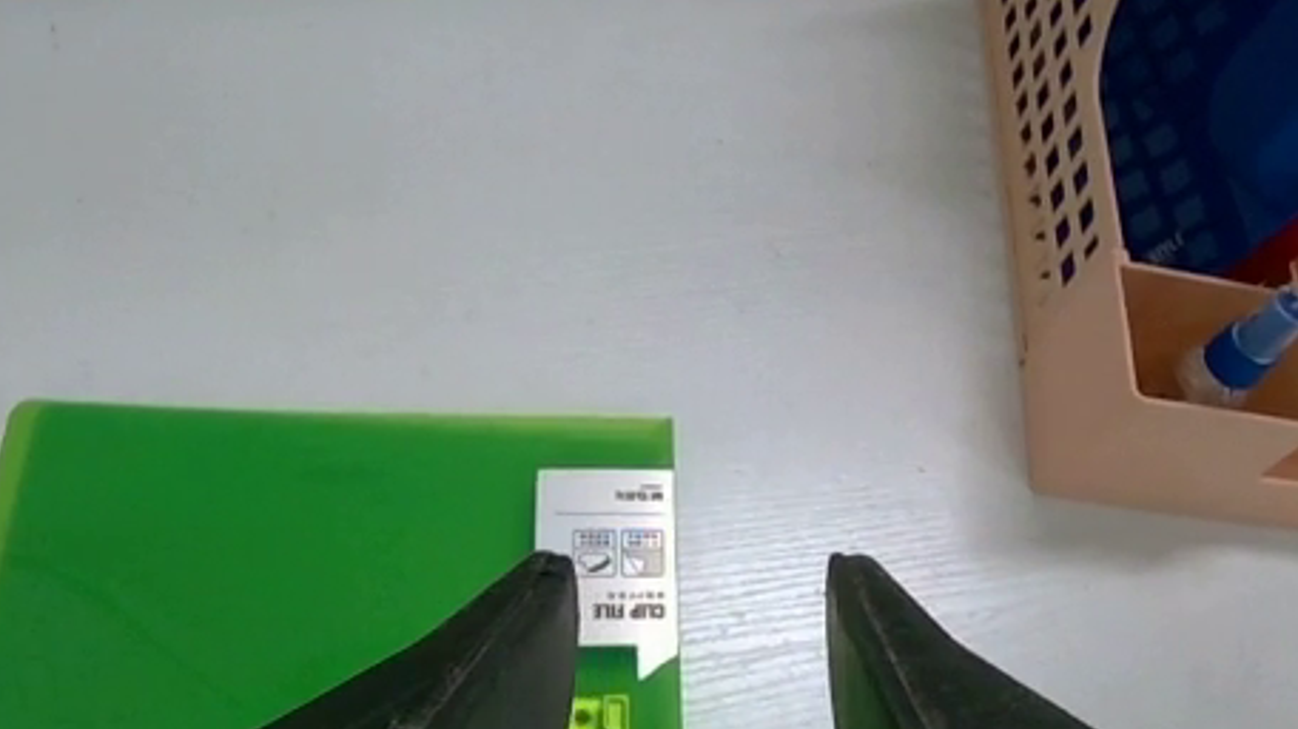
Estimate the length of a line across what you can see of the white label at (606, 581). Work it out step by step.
True size ~ 7.0 cm
Edges: (606, 471), (606, 644)
Size in pixels = 644 - 471 = 173 px
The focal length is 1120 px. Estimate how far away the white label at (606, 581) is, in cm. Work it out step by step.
Distance = focal length * true size / size in pixels = 1120 * 7.0 / 173 = 45.3 cm
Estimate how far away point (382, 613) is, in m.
0.40
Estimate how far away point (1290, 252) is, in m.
0.45
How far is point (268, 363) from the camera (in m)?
0.44
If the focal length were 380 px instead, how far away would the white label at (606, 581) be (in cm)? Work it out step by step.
Distance = focal length * true size / size in pixels = 380 * 7.0 / 173 = 15.4 cm
